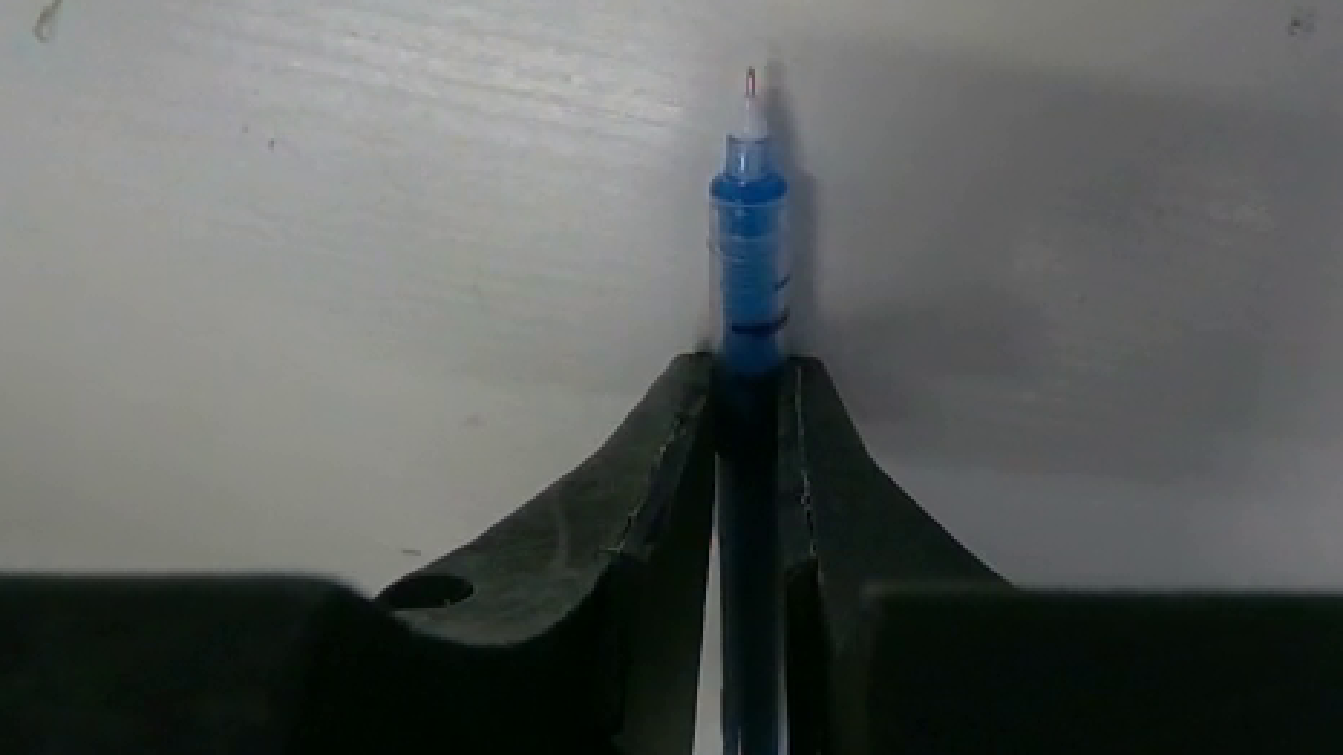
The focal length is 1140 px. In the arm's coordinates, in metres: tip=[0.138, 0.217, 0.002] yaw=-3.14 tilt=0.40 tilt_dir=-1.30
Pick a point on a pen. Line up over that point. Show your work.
Pen: pixel (750, 278)
Spot straight below the gripper: (747, 387)
Offset right in the image ≈ 0.003 m
Offset up in the image ≈ 0.022 m
Image right, in the arm's axes = (cos(yaw), sin(yaw)) = (cos(-3.14), sin(-3.14)) = (-1.000, -0.002)
Image up, in the arm's axes = (-sin(yaw), cos(yaw)) = (0.002, -1.000)
Move = offset right × image right + offset up × image up = 0.003 × (-1.000, -0.002) + 0.022 × (0.002, -1.000) = (-0.003, -0.022) m
Target = tip + move = (0.138, 0.217) + (-0.003, -0.022) = (0.135, 0.195) m
Distance to move = √((-0.003)² + (-0.022)²) = 0.022 m
Lined up to begin with (within 0.02 m)? 0.022 ≥ 0.02, so no
